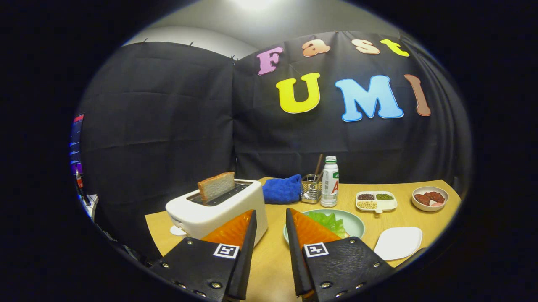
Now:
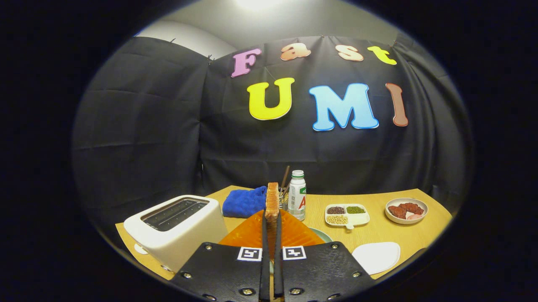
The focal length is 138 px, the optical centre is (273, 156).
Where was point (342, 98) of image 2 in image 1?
[367, 90]
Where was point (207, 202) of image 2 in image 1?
[249, 183]
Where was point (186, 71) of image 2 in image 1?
[213, 72]
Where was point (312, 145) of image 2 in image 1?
[342, 135]
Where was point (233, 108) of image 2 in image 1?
[264, 104]
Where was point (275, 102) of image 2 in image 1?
[304, 97]
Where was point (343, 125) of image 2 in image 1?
[370, 115]
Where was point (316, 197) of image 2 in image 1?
[347, 186]
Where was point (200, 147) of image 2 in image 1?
[234, 142]
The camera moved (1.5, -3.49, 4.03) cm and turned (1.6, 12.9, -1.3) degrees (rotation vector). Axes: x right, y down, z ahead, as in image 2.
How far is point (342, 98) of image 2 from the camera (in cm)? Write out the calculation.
Same point in image 1: (367, 90)
Lens distortion: too large to triangulate
Estimated depth ≈ 61.2 cm
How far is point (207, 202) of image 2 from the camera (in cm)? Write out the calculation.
Same point in image 1: (249, 183)
Lens distortion: too large to triangulate
Estimated depth ≈ 25.6 cm
